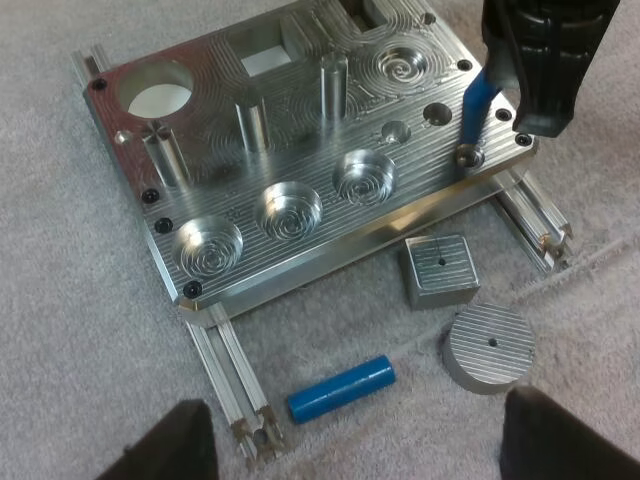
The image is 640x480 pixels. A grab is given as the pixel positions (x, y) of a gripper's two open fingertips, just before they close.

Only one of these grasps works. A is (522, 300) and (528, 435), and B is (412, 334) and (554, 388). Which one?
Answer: B

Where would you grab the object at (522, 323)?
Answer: [[418, 342], [549, 361]]

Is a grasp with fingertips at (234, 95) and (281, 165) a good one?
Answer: Yes

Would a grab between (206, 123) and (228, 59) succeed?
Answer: No

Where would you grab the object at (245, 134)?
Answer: [[224, 136], [286, 125]]

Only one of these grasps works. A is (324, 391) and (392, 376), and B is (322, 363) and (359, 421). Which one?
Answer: B

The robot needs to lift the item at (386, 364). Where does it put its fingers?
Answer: [[328, 361], [355, 422]]

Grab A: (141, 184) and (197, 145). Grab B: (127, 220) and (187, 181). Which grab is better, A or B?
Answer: A

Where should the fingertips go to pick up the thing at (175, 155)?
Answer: [[137, 174], [200, 150]]

